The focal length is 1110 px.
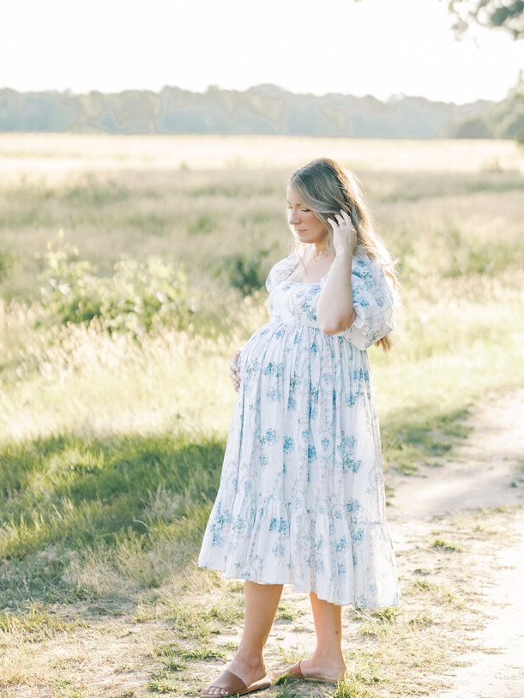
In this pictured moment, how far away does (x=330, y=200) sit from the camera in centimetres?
420

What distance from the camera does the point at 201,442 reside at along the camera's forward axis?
7.51 m

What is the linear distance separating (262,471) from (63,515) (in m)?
2.37

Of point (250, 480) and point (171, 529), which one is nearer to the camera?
point (250, 480)

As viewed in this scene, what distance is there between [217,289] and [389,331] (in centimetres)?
949

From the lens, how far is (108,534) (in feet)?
19.9

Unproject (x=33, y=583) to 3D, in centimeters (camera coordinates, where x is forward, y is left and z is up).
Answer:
(554, 108, -111)

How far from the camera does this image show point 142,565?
5598 mm

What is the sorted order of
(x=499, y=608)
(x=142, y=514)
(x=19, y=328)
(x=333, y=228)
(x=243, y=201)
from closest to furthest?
(x=333, y=228) < (x=499, y=608) < (x=142, y=514) < (x=19, y=328) < (x=243, y=201)

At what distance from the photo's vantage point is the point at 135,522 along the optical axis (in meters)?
6.25

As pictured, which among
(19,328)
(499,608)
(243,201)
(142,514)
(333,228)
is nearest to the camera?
(333,228)

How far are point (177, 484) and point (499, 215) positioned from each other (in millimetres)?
18606

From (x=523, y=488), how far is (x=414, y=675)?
2.90 metres

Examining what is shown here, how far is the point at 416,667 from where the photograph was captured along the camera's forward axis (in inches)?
181

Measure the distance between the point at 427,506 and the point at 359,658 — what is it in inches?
88.6

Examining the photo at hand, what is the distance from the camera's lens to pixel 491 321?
502 inches

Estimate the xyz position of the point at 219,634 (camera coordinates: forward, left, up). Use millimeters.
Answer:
(4956, 179, -1216)

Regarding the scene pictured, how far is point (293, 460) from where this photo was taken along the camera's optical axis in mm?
4232

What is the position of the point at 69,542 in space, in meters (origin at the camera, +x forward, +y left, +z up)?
(6.04, 1.00, -1.00)

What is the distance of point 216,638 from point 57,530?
61.0 inches

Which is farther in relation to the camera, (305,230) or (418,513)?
(418,513)

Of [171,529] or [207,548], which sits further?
[171,529]

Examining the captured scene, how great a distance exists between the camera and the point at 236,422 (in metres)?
4.34
